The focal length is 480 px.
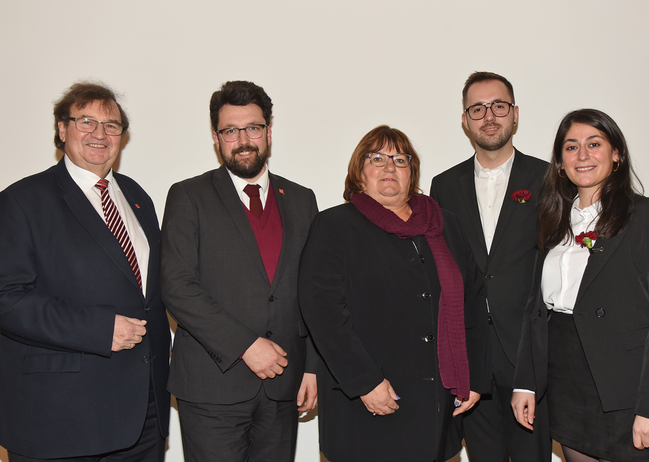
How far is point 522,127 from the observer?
3350mm

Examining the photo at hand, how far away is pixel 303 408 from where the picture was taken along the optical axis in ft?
8.21

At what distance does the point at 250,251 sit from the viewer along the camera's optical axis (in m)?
2.28

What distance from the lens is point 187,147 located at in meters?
3.26

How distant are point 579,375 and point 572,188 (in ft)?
2.92

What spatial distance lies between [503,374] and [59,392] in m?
2.11

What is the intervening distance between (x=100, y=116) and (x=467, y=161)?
210cm

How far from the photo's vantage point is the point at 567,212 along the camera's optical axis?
2.32 m

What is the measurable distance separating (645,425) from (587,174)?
3.48 feet

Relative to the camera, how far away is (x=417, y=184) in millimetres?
2396

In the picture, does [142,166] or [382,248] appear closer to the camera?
[382,248]

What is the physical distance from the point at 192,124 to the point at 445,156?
68.9 inches

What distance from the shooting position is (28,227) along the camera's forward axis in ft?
6.75

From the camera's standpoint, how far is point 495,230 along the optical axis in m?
2.65

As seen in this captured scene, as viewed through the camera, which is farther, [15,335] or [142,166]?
[142,166]

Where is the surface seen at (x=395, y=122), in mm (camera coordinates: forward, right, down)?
(3326, 486, -751)

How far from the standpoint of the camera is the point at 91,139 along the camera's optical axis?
230cm

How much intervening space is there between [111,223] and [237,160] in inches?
26.4

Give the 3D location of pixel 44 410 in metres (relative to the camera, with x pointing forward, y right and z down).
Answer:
(2.00, -1.16, 0.75)

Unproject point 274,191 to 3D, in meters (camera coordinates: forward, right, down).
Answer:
(2.56, -0.27, -0.21)

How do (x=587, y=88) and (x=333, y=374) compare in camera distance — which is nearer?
(x=333, y=374)
